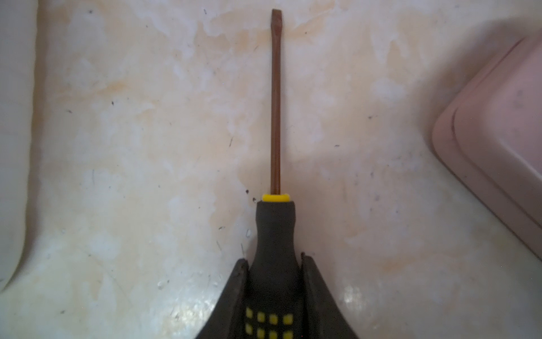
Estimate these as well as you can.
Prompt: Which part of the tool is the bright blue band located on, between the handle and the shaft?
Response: The band is yellow, not blue.

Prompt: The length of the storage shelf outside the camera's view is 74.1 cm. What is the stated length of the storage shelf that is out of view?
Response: The stated length of the storage shelf is 74.1 cm.

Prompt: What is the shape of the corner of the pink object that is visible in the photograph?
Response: Smoothly rounded

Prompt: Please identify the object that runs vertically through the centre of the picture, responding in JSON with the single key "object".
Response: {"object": "screwdriver"}

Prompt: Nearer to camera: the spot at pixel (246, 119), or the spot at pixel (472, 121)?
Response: spot at pixel (472, 121)

